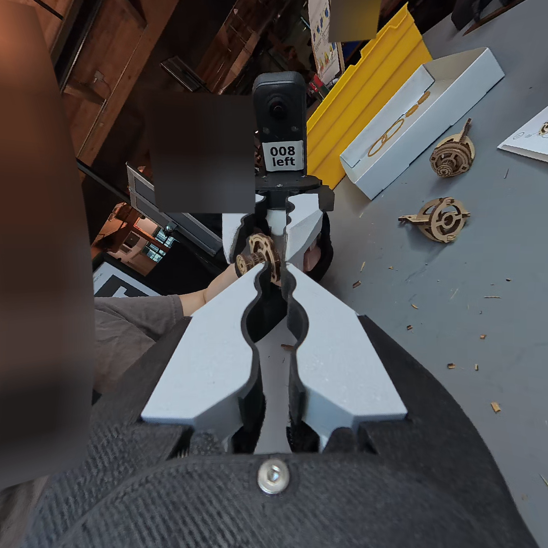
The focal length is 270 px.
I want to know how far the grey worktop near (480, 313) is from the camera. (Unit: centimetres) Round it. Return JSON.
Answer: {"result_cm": 15}
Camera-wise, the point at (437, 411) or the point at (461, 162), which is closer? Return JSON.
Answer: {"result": "point at (437, 411)"}
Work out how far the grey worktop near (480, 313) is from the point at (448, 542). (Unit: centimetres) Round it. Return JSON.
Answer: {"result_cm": 14}
